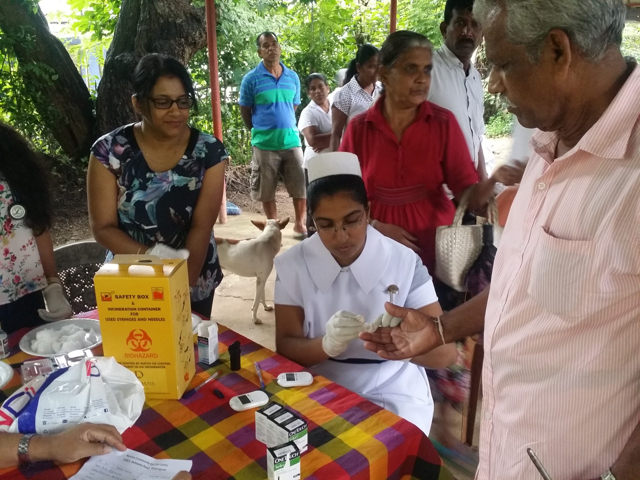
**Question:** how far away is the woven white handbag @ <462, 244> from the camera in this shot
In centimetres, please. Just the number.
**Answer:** 240

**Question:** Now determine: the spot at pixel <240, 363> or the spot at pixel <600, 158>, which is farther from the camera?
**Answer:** spot at pixel <240, 363>

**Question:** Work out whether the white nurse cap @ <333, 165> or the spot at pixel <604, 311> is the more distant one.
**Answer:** white nurse cap @ <333, 165>

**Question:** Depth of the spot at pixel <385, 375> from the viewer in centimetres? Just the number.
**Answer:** 201

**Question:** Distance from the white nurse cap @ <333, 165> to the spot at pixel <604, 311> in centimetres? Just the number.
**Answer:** 101

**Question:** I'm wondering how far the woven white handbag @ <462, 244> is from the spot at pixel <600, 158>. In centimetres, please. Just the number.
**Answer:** 109

